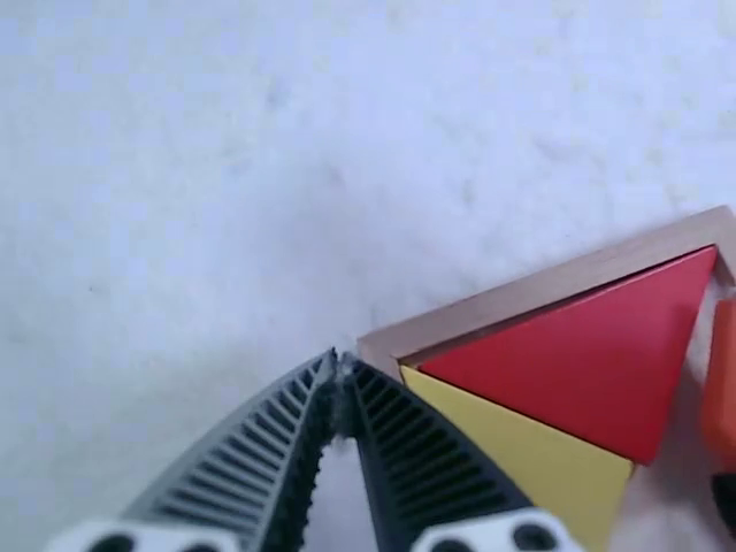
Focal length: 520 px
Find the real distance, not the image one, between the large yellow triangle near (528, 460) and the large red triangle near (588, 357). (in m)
0.032
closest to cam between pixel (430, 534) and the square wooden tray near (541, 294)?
pixel (430, 534)
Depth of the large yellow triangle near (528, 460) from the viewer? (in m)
0.135
